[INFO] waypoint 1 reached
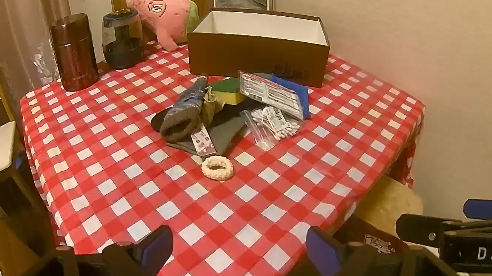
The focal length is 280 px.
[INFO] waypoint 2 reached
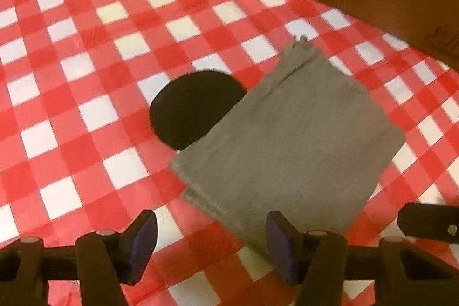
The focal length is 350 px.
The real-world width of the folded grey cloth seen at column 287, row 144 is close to 13 centimeters.
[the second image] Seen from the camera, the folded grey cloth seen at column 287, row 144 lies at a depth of 27 centimeters.
